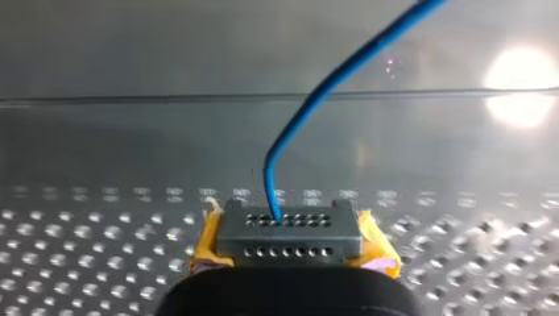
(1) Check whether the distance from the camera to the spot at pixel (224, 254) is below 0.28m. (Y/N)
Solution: Y
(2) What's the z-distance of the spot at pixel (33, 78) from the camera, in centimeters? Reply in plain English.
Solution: The spot at pixel (33, 78) appears at a camera distance of 22.7cm.
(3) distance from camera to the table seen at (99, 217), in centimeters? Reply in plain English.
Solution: In camera coordinates, the table seen at (99, 217) has a depth of 24.3cm.
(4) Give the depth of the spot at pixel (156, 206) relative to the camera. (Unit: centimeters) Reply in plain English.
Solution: The spot at pixel (156, 206) appears at a camera distance of 23.5cm.
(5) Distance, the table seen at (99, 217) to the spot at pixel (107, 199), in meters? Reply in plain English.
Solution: The direct distance between the table seen at (99, 217) and the spot at pixel (107, 199) works out to 0.014m.
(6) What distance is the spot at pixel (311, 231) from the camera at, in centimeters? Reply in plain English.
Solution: In this image, the depth of the spot at pixel (311, 231) is roughly 11.7cm.
